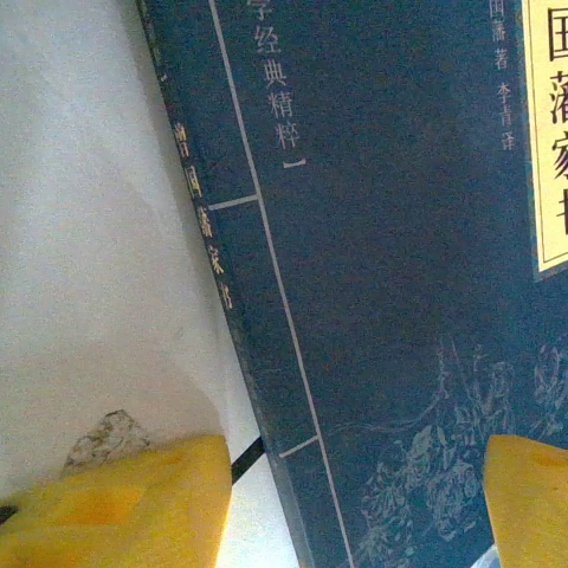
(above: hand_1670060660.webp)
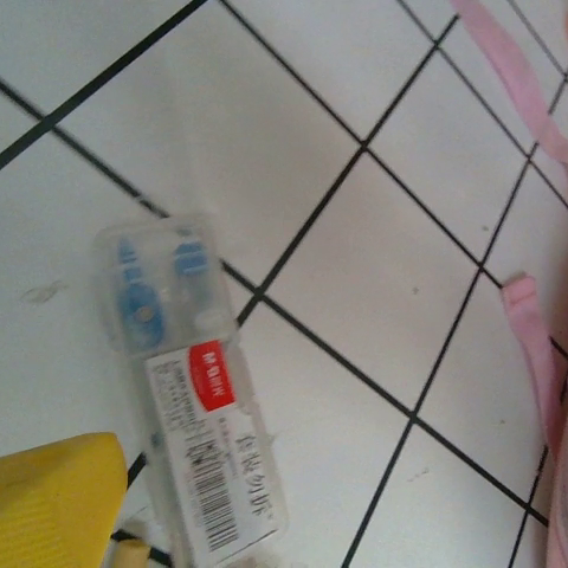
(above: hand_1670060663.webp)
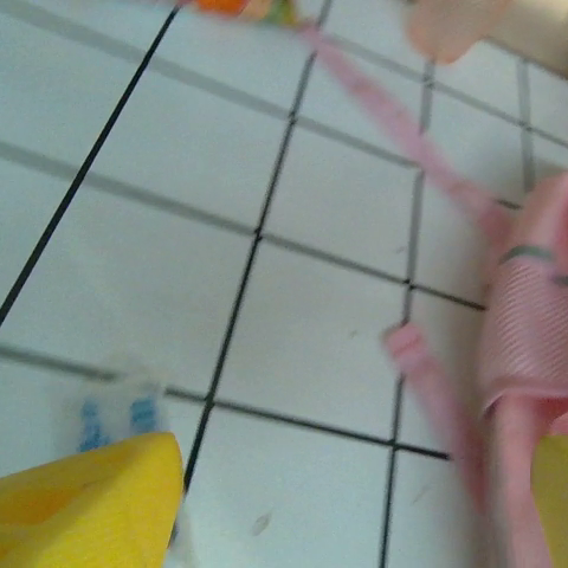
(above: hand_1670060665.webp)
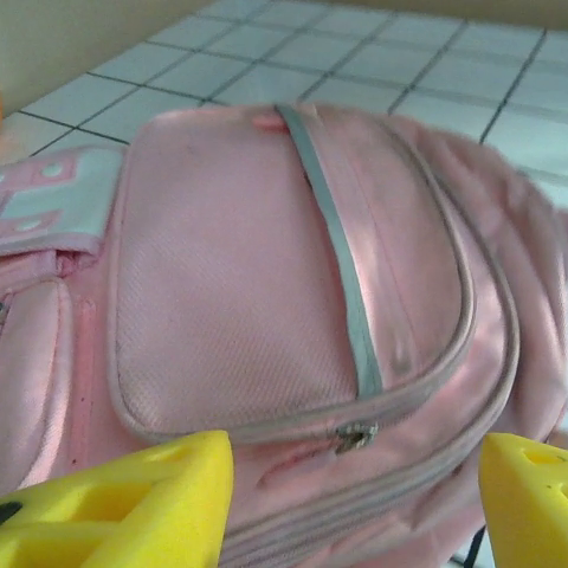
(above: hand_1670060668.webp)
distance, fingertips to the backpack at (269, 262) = 0.117 m
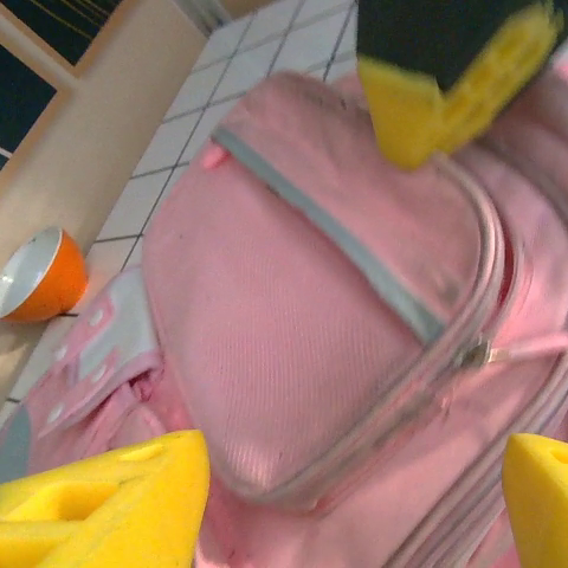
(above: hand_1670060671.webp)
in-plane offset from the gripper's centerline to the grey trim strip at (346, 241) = left 0.003 m, up 0.010 m
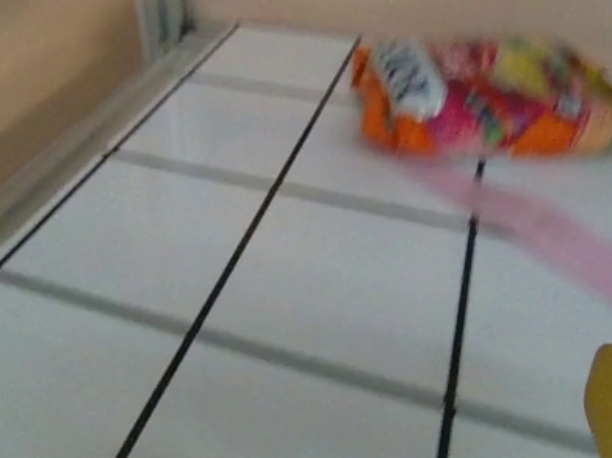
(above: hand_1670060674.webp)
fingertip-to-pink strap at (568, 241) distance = 0.237 m
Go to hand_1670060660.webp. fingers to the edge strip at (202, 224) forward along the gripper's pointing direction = 0.007 m
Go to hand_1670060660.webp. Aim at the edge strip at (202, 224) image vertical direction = up
